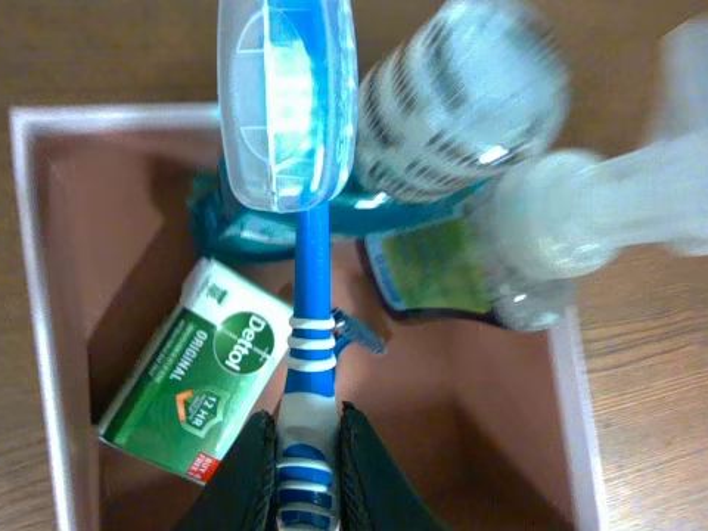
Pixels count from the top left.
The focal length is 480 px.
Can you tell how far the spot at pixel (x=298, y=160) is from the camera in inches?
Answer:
3.2 inches
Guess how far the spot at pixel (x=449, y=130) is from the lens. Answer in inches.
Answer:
3.3 inches
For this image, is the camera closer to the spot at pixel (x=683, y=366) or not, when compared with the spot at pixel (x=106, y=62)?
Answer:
No
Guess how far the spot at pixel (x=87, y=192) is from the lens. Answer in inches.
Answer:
8.4 inches
